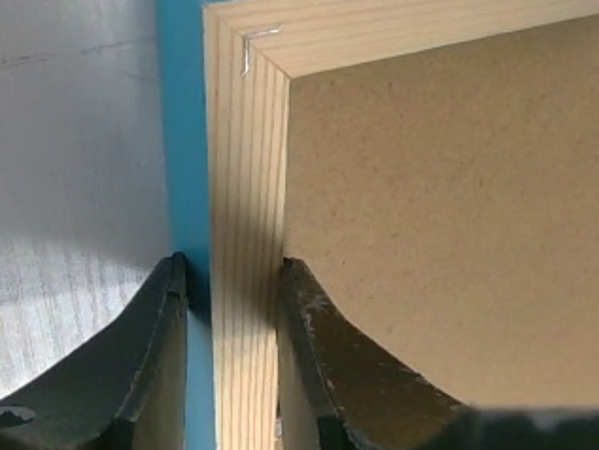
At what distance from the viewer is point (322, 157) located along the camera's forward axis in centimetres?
14.2

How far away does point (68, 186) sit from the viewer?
5.07 inches

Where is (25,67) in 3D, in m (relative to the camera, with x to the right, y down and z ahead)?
(-0.043, -0.025, 0.113)

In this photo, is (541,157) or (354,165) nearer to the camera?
(354,165)

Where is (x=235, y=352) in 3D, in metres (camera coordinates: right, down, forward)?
(-0.013, 0.025, 0.147)

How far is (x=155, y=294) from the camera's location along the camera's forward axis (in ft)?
0.391

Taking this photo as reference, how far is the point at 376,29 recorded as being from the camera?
12.0 centimetres

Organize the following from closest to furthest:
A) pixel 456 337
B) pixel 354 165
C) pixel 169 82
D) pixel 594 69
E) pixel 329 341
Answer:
pixel 329 341 < pixel 169 82 < pixel 354 165 < pixel 594 69 < pixel 456 337

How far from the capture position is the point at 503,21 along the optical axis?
0.133 meters

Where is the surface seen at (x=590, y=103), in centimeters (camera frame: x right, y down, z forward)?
(6.8, -2.9, 17.7)

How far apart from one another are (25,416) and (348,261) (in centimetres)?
10.0

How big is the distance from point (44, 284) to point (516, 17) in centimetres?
10.0

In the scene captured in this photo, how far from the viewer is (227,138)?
117 millimetres

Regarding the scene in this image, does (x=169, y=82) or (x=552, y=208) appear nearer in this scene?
(x=169, y=82)

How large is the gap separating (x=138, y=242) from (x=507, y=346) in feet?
0.413

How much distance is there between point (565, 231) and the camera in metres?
0.203

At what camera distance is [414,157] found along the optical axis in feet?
0.512

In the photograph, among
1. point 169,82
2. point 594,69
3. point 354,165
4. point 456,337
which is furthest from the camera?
point 456,337

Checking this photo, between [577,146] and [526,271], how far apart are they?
1.49 inches

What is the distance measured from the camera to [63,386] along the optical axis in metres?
0.083

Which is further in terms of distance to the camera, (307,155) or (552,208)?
(552,208)

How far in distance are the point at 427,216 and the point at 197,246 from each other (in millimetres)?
59

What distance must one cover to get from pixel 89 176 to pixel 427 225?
7.9 centimetres
